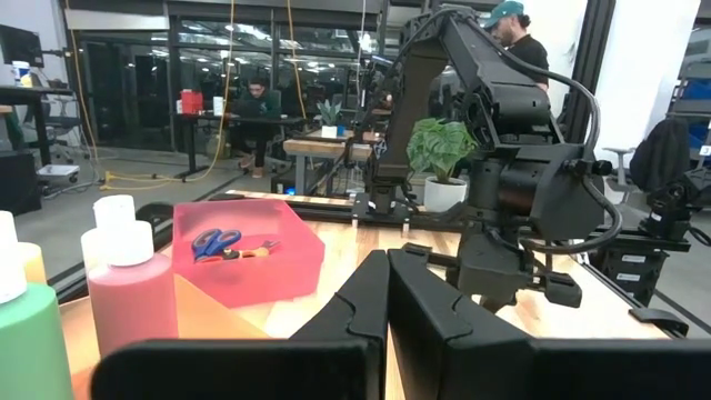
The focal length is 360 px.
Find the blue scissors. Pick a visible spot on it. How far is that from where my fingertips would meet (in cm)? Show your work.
Where the fingertips would meet: pixel (391, 266), depth ≈ 11.0 cm
Blue scissors: pixel (216, 239), depth ≈ 59.4 cm
Ahead = object depth - fingertip depth = 59.4 - 11.0 = 48.4 cm
Right of the fingertips ≈ -24.4 cm
Down from the fingertips ≈ 4.0 cm
Straight-line distance = √(ahead² + right² + down²) = √(48.4² + (-24.4)² + 4.0²) = 54.3 cm
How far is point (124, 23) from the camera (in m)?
4.166
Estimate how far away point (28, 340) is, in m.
0.187
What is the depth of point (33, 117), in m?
3.470
